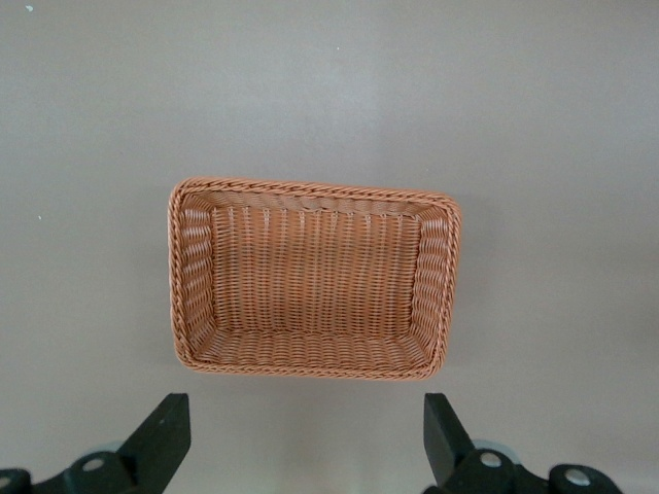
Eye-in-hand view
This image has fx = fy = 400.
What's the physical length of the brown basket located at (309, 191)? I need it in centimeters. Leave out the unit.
34.4
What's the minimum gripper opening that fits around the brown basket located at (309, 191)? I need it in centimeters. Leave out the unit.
24.1
